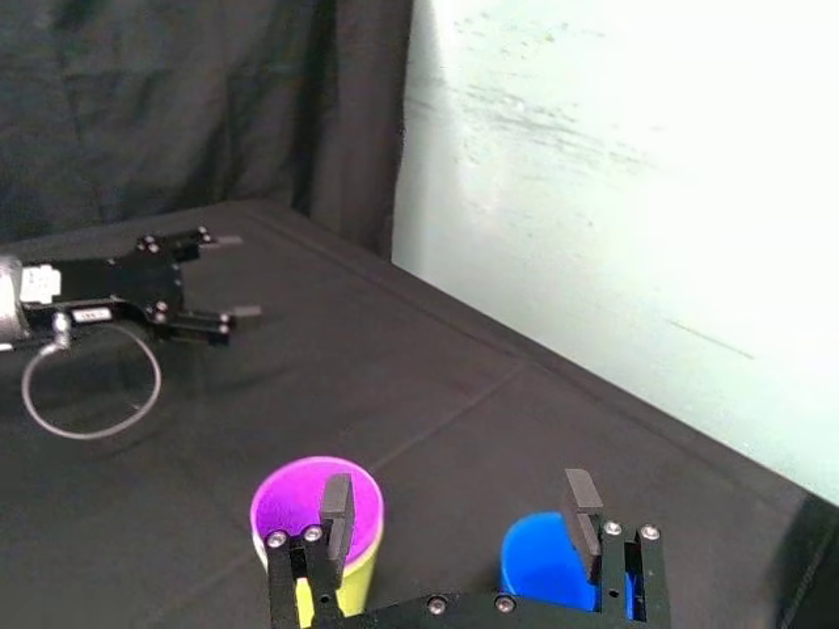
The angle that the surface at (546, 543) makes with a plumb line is 6°.
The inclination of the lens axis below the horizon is 31°.
